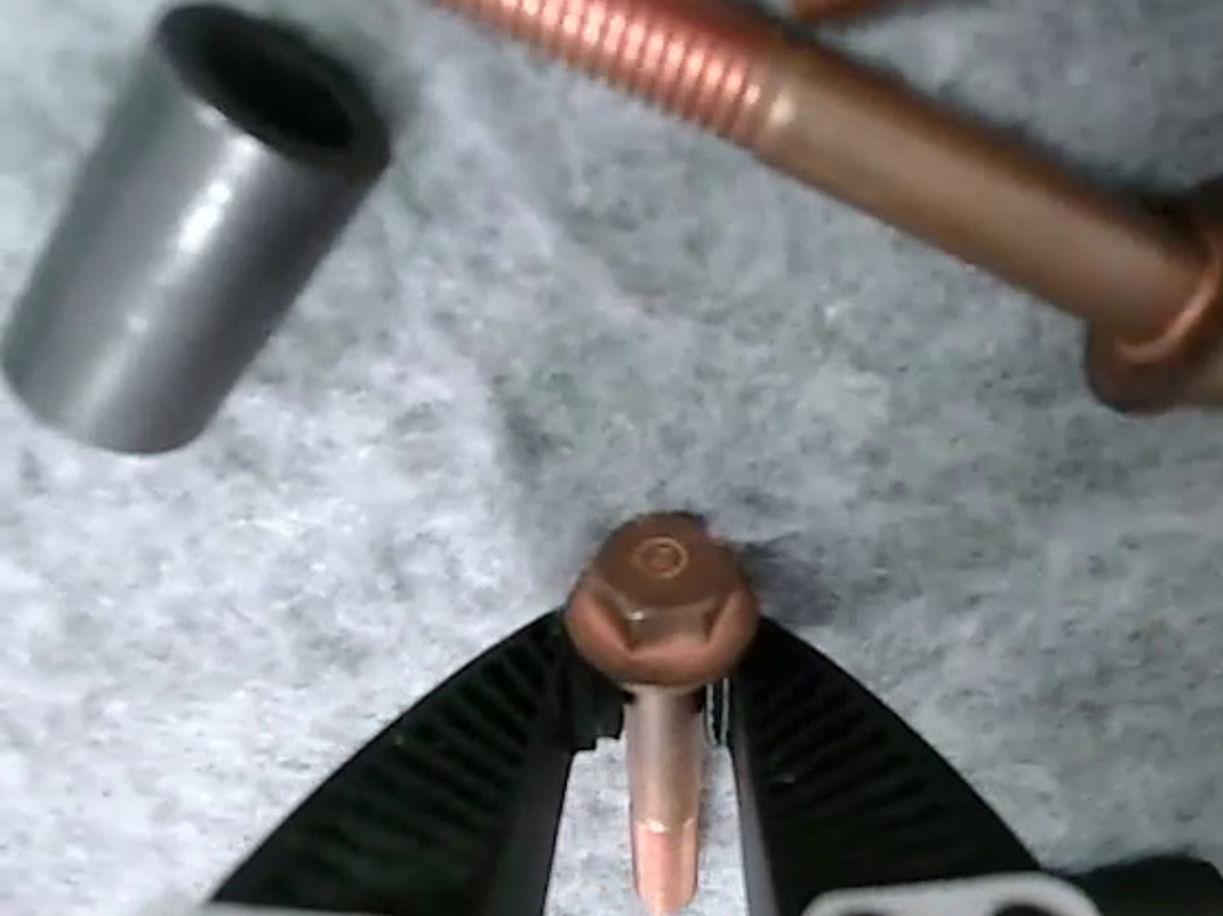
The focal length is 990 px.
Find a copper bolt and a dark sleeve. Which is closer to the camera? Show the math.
Copper bolt: at (666, 603), depth ≈ 11.1 cm
Dark sleeve: at (192, 227), depth ≈ 8.9 cm
Comparison: 8.9 < 11.1
Answer: dark sleeve
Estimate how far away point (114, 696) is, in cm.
14.9
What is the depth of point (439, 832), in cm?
9.1
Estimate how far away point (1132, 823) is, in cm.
14.4
